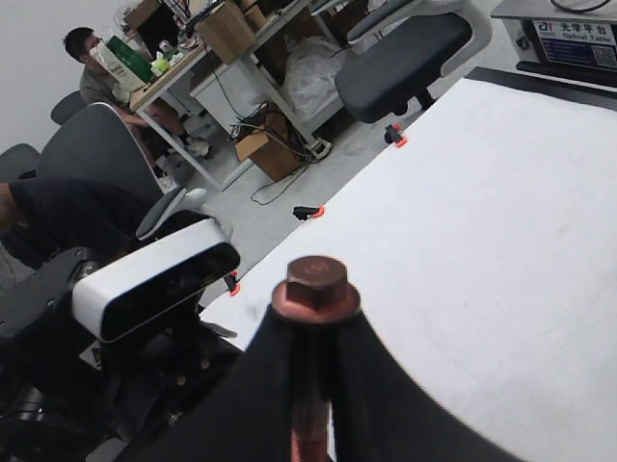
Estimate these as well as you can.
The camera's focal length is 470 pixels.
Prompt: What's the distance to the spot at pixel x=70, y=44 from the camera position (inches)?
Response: The depth is 122.4 in.

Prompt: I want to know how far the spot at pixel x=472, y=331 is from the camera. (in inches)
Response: Its depth is about 16.3 in.

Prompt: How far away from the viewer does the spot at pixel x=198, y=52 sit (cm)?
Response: Roughly 275.4 cm.

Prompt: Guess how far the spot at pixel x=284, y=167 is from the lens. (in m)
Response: About 2.557 m from the camera.

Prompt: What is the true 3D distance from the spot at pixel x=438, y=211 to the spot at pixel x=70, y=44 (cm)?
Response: About 327.8 cm, straight-line.

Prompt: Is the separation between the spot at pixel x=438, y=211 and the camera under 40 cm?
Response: No

